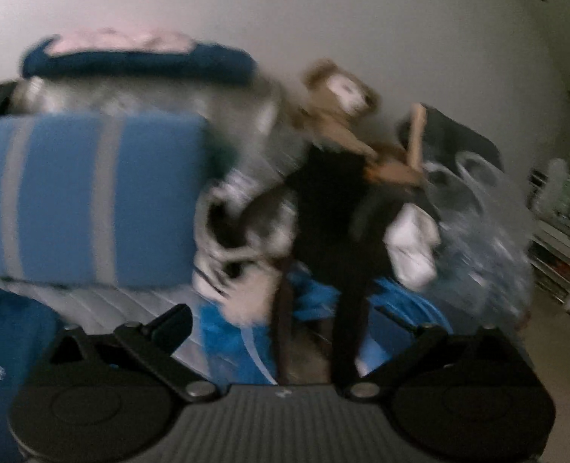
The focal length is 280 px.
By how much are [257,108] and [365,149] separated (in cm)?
27.7

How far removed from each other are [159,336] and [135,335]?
16 millimetres

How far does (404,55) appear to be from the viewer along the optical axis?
32.62 inches

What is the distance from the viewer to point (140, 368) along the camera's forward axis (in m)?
0.066

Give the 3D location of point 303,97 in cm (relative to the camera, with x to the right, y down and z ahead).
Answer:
(5.5, -39.5, 76.4)

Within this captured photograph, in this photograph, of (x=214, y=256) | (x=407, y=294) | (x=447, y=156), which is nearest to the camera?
(x=407, y=294)

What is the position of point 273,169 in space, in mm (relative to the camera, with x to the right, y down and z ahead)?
(-21, -112, 502)

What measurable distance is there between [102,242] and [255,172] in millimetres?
303

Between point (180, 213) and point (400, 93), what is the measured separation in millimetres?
888

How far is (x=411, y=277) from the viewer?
0.352 meters

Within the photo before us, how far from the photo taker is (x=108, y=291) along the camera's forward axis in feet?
1.426

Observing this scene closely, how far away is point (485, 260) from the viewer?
48.0 centimetres

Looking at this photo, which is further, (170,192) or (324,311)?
(170,192)

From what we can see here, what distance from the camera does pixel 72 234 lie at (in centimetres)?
39.1

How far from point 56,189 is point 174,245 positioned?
25.0 cm

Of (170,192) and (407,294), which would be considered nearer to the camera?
(407,294)

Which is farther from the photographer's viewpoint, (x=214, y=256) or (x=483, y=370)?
(x=214, y=256)

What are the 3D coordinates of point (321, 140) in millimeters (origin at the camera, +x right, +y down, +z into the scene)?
(79, -194, 575)

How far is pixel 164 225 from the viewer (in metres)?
0.463

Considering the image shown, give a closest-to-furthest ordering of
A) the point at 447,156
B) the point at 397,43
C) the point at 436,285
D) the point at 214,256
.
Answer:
the point at 436,285 < the point at 214,256 < the point at 447,156 < the point at 397,43

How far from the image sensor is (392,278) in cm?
35.4

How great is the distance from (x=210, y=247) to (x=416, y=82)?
97.9 centimetres

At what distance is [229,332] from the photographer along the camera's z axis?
0.423 m
